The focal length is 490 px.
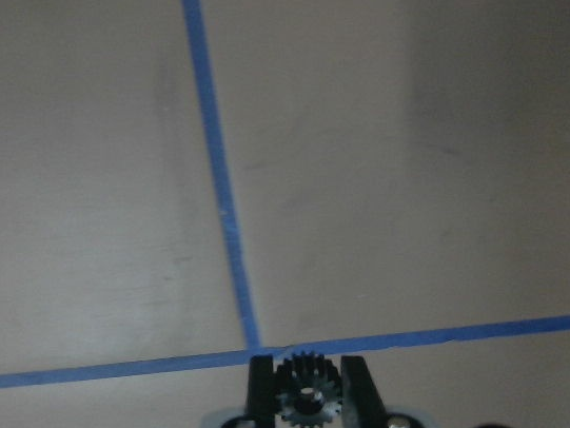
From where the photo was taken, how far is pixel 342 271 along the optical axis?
11.72 inches

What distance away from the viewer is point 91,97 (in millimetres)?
272

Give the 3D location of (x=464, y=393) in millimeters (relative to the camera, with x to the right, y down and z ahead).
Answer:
(115, 116, 319)

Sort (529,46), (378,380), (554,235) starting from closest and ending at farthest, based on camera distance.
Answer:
(529,46), (554,235), (378,380)

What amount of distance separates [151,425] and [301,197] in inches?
7.29

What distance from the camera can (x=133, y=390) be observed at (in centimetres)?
31.9

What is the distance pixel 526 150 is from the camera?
0.28 m

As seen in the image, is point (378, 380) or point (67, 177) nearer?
point (67, 177)

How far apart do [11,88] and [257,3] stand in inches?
5.74

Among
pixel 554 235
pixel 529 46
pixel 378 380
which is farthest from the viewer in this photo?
pixel 378 380

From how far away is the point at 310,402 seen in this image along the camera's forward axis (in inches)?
5.49

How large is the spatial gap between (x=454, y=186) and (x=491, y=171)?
0.02 metres

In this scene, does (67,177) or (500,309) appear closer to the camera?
(67,177)

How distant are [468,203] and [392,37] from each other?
104 mm

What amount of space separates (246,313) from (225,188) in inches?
3.17

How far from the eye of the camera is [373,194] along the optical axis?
0.937 ft

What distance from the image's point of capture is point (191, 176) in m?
0.28

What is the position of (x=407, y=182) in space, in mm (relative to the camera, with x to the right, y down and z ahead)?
(70, -18, 284)

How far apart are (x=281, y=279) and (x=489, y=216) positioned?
127mm

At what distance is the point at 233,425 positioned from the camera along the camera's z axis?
0.12 metres

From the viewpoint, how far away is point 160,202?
28.7cm

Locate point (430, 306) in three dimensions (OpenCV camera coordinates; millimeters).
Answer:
(89, 57, 303)

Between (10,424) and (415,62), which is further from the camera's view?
(10,424)
